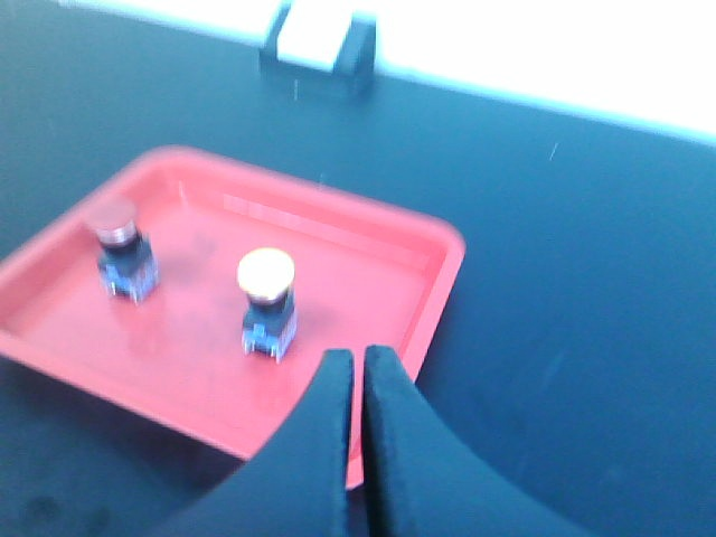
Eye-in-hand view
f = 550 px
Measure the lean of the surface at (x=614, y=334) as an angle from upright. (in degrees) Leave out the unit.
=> 90
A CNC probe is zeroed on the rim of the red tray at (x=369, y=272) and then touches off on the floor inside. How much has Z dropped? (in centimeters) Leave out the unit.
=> 3
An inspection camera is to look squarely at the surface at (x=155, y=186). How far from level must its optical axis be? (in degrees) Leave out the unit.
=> 18
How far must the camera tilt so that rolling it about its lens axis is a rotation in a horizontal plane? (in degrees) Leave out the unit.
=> 47
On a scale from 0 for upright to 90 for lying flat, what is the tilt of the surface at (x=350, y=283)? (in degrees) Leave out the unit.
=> 89
